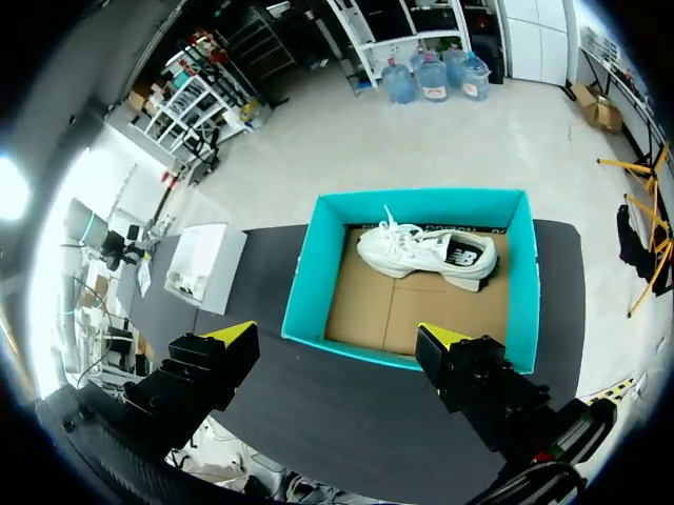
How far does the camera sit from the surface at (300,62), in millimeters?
About 3658 millimeters

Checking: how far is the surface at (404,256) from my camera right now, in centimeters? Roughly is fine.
About 39 centimeters

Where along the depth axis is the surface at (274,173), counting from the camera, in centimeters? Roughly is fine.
About 221 centimeters

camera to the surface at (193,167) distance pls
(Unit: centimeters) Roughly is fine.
About 373 centimeters

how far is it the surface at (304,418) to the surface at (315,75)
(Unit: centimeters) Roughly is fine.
About 442 centimeters

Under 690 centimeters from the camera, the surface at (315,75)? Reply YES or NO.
YES

